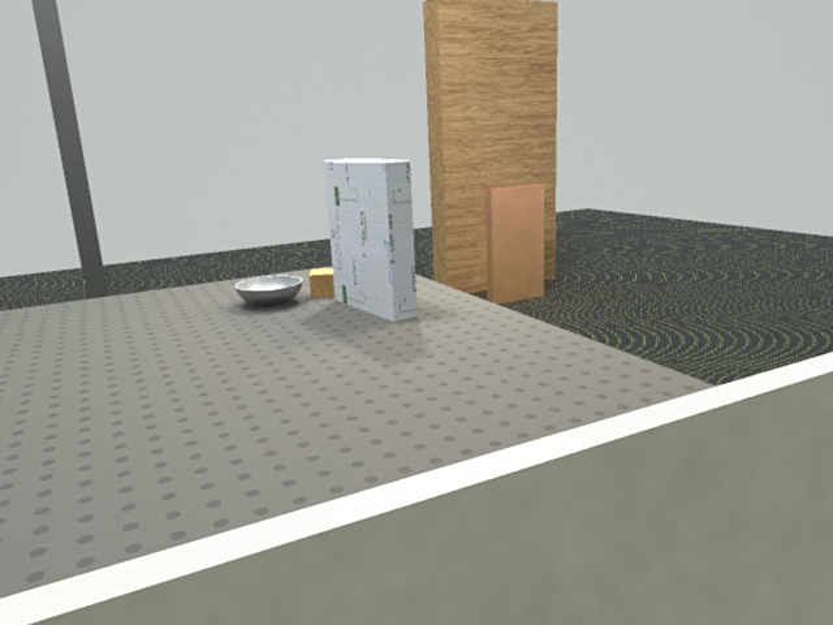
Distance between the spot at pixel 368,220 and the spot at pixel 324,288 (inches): 8.0
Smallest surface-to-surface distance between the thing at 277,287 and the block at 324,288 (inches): 0.5
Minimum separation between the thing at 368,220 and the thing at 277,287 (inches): 2.1
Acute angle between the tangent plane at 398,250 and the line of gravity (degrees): 0
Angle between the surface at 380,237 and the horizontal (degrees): 90
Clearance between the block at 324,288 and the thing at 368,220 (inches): 0.8
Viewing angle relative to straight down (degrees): 75
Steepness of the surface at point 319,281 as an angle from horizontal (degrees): 89
